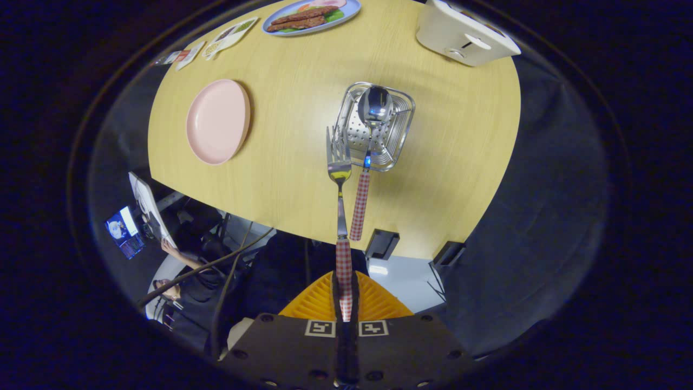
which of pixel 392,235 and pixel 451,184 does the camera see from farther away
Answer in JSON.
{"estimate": "pixel 392,235"}
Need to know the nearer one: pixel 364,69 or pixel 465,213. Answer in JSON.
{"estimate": "pixel 364,69"}
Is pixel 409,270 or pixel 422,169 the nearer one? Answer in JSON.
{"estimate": "pixel 422,169"}
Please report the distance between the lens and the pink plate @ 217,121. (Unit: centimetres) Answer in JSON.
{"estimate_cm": 25.2}
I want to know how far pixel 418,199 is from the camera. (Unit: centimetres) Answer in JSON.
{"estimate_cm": 30.9}
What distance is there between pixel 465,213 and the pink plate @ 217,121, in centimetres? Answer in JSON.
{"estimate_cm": 57.9}
